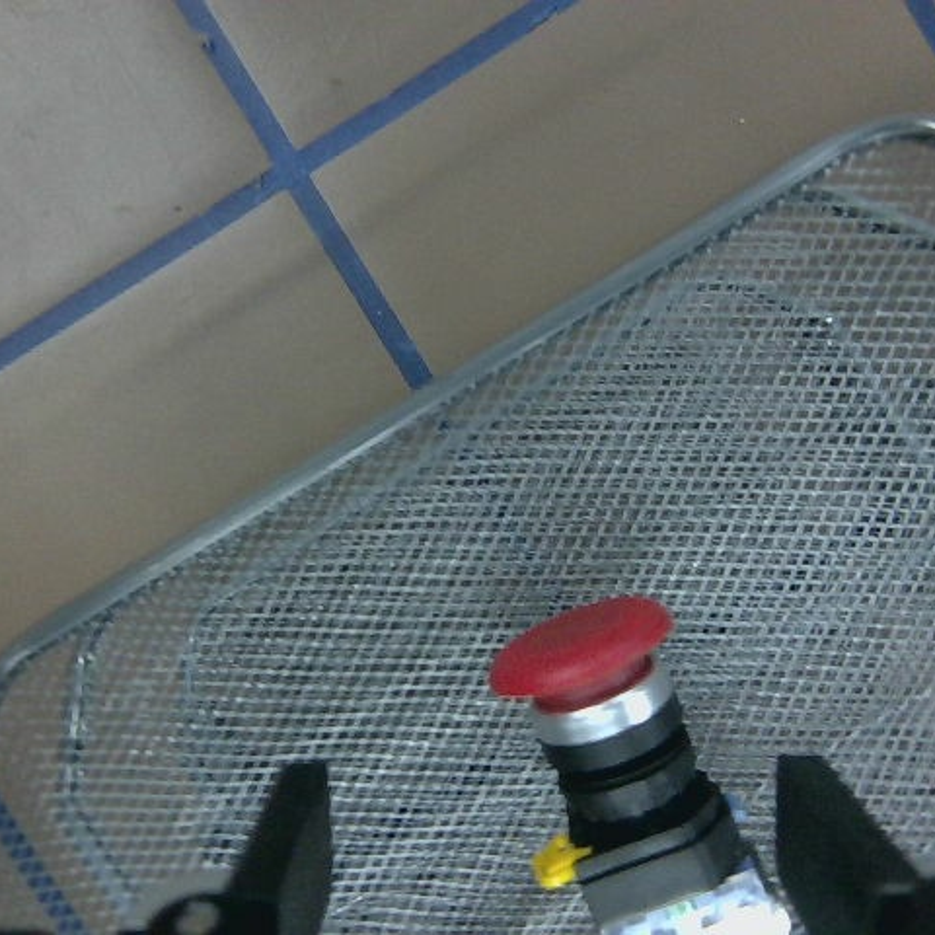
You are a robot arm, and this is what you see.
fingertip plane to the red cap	81 millimeters
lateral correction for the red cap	14 millimeters to the right
